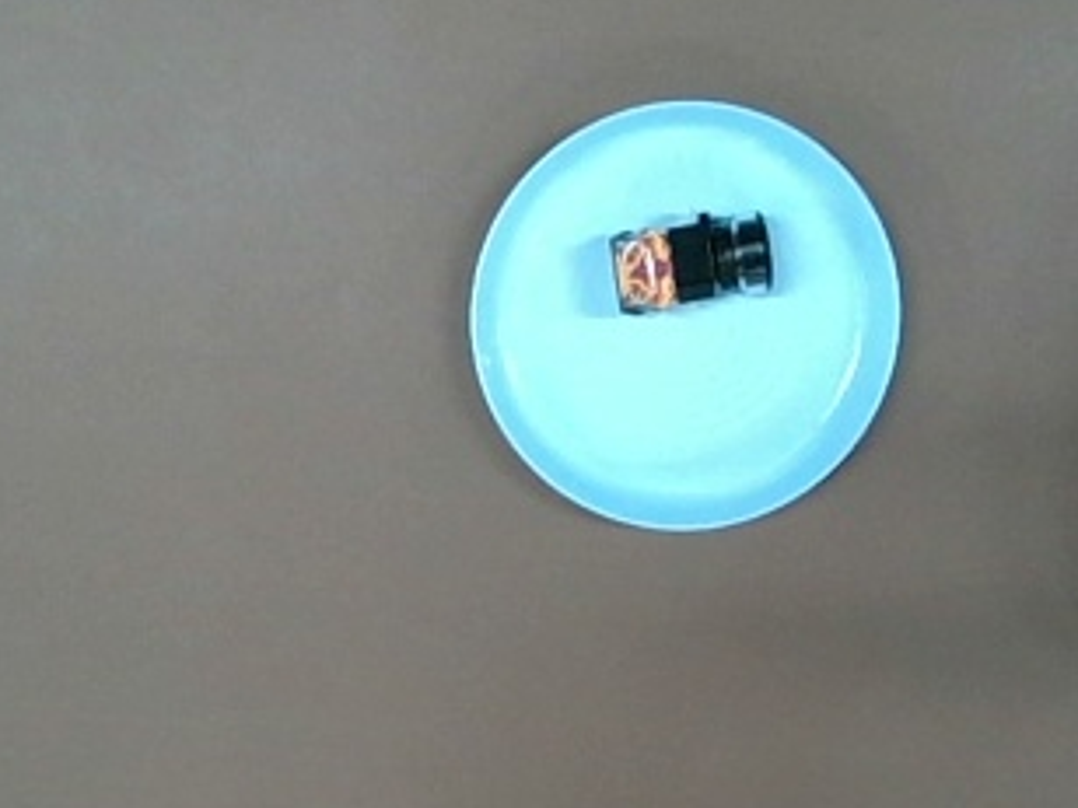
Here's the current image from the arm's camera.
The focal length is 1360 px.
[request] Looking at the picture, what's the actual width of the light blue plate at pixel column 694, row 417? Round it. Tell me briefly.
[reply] Roughly 0.19 metres.
